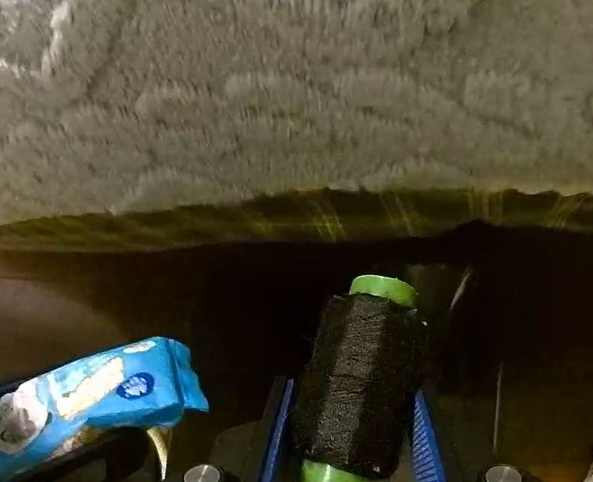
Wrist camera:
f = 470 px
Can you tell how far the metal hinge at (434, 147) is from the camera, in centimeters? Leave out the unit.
Can't see any metal hinge
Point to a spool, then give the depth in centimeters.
(360, 386), 9.9cm
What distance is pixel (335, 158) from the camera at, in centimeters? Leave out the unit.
14.6
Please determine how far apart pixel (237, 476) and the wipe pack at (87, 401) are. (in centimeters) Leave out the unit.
8.7
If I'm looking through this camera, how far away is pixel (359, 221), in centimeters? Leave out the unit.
21.6
